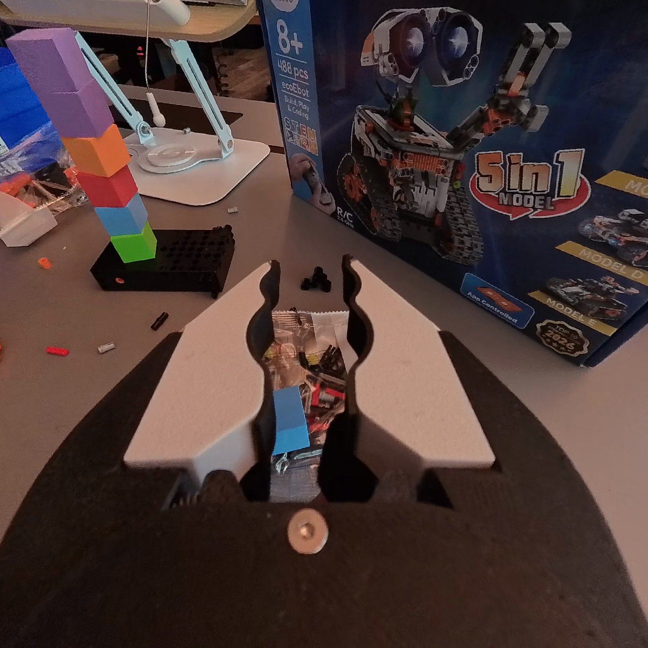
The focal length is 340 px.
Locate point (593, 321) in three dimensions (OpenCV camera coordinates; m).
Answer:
(0.161, -0.003, 0.212)

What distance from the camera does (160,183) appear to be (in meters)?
0.39

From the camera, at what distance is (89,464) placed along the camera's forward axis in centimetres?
6.2

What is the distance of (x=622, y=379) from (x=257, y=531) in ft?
0.91

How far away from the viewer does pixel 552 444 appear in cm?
7.0

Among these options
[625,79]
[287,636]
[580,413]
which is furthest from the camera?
[580,413]

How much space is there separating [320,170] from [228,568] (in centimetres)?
32.6

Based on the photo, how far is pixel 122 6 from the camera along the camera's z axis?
255 millimetres

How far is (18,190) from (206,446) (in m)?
0.47

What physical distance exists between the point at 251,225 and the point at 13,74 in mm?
383

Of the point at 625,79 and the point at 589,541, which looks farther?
the point at 625,79

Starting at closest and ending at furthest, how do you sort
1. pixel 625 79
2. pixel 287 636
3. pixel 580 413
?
1. pixel 287 636
2. pixel 625 79
3. pixel 580 413

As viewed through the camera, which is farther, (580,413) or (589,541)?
(580,413)

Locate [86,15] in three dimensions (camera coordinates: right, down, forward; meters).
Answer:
(-0.213, -0.278, 0.275)

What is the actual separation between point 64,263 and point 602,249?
0.41 meters

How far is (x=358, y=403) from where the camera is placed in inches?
2.96

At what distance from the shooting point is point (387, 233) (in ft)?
0.99

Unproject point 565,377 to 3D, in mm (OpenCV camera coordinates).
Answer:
(161, 34, 240)

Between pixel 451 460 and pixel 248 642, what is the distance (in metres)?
0.04

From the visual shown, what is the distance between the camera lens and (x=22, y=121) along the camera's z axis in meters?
0.42

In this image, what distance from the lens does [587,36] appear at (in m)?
0.13

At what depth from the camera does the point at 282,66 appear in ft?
0.88
